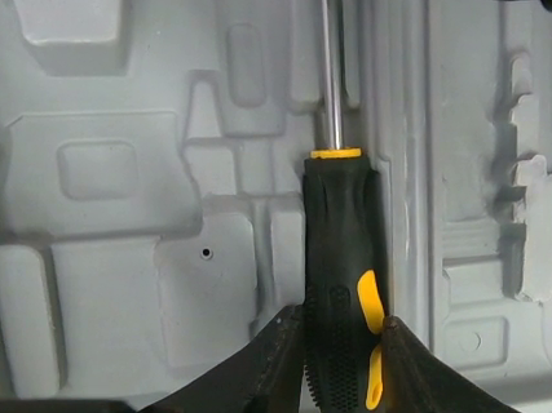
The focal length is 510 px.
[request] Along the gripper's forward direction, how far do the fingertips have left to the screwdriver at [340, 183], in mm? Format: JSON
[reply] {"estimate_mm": 23}
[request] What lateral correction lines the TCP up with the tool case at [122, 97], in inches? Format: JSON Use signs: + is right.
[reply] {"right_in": -2.4}
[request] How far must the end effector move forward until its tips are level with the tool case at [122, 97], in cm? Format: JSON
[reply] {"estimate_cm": 4.1}
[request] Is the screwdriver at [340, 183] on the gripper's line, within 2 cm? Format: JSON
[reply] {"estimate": false}
